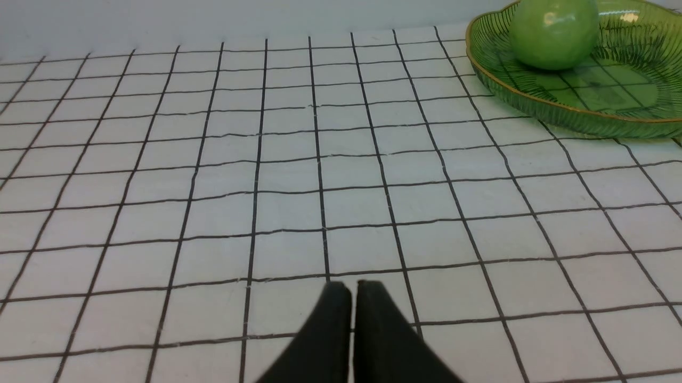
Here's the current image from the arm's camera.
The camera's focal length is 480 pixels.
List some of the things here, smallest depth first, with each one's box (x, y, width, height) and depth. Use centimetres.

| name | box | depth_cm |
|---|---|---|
| green round fruit | [509, 0, 90, 70] | 42.6 |
| green plate | [466, 0, 216, 138] | 43.2 |

